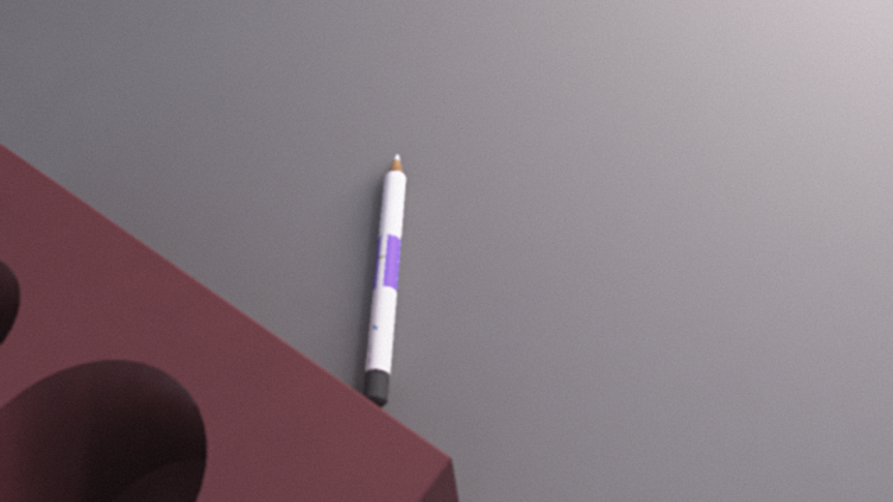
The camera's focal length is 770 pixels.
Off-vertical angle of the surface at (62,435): 0 degrees
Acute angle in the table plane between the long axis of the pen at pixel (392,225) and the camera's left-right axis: 88 degrees
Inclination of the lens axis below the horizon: 54 degrees
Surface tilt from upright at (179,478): 90 degrees
